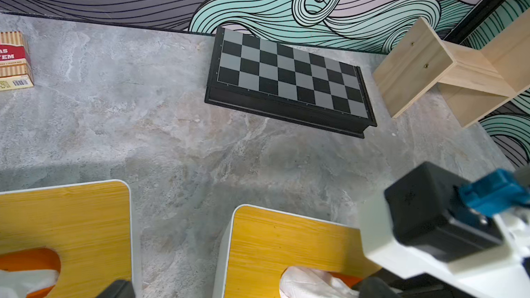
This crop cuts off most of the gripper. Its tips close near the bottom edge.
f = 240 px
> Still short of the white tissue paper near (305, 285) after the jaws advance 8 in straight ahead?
Nope.
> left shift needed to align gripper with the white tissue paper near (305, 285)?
Nope.
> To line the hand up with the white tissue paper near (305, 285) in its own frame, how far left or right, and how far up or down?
Right 2.3 in and down 4.7 in.
